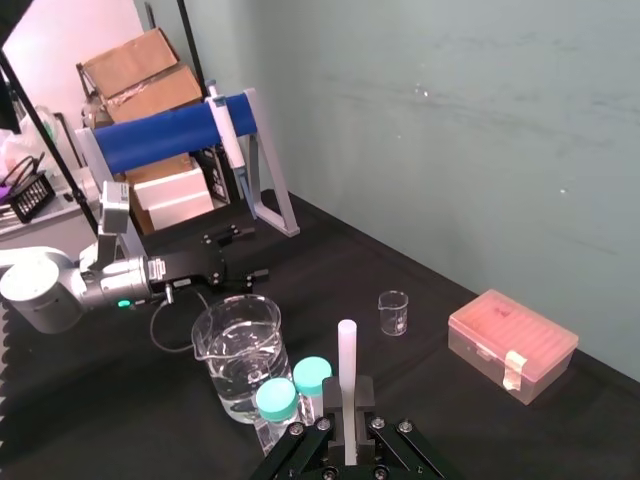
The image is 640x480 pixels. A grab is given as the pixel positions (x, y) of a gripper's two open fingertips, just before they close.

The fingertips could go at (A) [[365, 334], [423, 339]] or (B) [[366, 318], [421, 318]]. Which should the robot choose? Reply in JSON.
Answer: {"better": "B", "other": "misses"}

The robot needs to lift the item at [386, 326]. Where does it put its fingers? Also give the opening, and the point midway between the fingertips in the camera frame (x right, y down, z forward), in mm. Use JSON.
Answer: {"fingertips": [[372, 316], [415, 317]], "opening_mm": 58, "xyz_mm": [96, 97, 541]}

